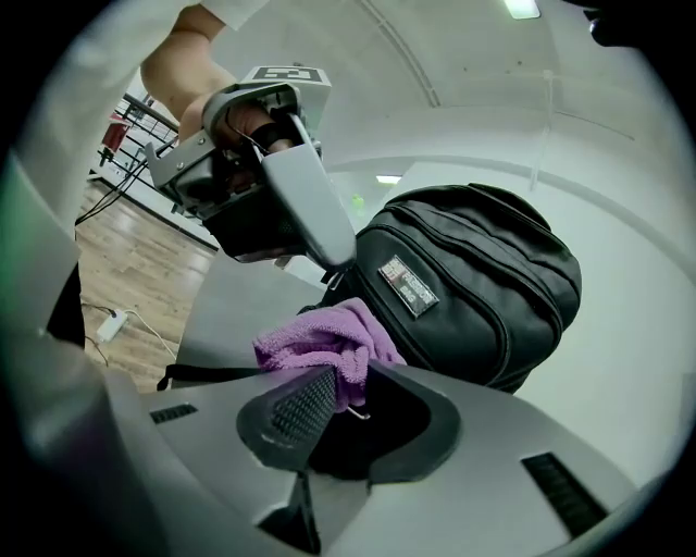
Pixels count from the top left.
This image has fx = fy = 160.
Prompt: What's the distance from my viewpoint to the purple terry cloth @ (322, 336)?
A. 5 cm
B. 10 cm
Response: B

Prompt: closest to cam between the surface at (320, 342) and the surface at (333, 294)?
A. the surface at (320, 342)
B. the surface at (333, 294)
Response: A

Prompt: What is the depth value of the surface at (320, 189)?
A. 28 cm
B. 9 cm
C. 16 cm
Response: B

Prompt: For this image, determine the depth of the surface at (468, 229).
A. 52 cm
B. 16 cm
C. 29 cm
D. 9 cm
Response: B

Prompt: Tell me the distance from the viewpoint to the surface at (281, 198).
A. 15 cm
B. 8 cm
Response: B

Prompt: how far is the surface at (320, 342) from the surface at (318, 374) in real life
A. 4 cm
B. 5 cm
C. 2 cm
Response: C

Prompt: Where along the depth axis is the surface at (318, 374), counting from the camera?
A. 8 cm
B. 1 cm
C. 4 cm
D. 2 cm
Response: A

